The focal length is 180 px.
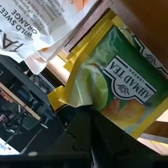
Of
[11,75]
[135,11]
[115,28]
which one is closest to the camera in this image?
[135,11]

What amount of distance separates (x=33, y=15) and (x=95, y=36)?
0.117ft

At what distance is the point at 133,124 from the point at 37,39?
0.250 feet

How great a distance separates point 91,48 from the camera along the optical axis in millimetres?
96

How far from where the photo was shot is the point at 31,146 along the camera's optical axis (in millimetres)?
3547

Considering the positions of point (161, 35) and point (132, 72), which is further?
point (132, 72)

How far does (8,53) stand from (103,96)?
2.52 inches

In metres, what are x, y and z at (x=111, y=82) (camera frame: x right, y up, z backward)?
(0.015, 0.001, -0.100)

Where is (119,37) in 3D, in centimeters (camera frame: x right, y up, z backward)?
(1.8, 2.4, -9.4)

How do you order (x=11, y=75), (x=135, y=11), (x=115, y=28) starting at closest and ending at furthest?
(x=135, y=11) < (x=115, y=28) < (x=11, y=75)

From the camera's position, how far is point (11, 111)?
292.8 centimetres

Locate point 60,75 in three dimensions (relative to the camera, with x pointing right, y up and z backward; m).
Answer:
(-0.048, 0.017, -0.365)

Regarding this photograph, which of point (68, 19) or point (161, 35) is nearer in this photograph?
point (161, 35)

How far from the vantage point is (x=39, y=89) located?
2784mm

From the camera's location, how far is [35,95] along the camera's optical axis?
9.531 feet

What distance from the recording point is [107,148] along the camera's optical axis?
6.7 cm

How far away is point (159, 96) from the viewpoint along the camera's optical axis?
0.106 m

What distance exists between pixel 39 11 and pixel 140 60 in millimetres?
61

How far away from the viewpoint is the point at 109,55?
9.6cm

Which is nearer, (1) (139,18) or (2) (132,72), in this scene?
(1) (139,18)

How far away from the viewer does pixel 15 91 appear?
271.1 cm

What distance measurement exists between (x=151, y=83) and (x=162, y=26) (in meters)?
0.036

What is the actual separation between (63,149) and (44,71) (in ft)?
1.110
